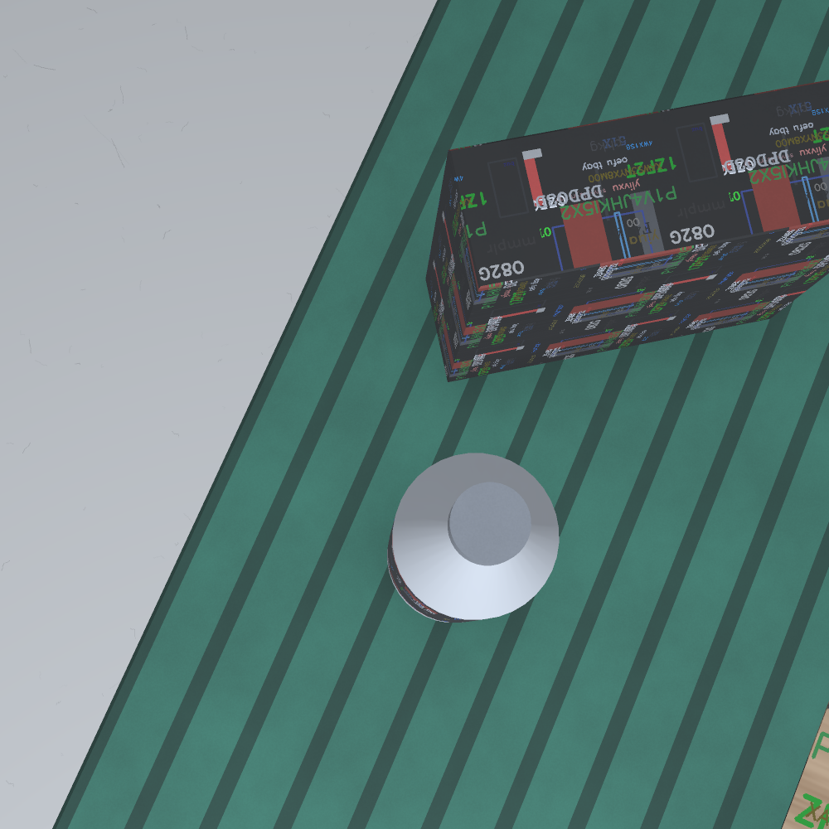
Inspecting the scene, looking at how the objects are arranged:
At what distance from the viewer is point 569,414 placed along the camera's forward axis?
0.701 metres

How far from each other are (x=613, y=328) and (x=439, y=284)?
87 mm

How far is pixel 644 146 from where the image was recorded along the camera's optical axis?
0.523 meters

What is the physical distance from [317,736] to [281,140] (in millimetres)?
831

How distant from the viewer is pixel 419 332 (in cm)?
70.5

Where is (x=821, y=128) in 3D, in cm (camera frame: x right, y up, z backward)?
(16.2, 11.4, -52.8)

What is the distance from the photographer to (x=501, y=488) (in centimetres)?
48.9

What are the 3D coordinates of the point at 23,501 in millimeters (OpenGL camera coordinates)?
(-381, -85, -1296)

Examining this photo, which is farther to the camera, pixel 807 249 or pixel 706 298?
pixel 706 298

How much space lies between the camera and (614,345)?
694 mm

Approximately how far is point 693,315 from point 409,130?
0.188 meters

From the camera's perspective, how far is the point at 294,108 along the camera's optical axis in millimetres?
1373

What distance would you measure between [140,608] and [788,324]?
77.3 cm

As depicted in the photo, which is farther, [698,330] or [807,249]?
[698,330]

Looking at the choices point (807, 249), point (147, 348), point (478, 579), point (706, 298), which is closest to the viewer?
point (478, 579)

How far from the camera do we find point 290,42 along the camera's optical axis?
1385mm

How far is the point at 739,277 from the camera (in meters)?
0.590

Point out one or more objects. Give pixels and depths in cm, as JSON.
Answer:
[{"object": "bottle", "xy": [472, 539], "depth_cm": 48.6}]
